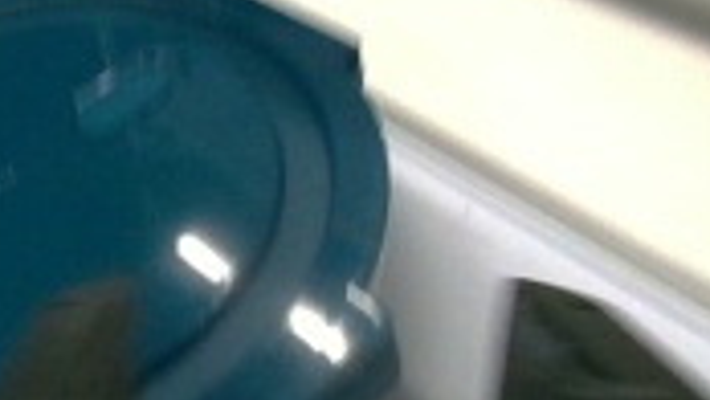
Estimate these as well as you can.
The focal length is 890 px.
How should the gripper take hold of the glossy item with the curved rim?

Grip it gently by the rim

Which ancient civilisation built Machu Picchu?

The Inca

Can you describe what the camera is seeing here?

A glossy dark teal object with a rounded, raised rim fills the left side, with bright light reflections on it. To its right are a pale grey area and a cream-coloured surface running diagonally. Two dark, blurry gripper fingers show at the bottom.

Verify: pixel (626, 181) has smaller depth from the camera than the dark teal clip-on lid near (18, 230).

no

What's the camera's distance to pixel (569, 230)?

about 24.3 cm

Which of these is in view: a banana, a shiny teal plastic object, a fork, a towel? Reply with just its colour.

Teal

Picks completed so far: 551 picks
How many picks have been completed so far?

551 picks have been completed so far.

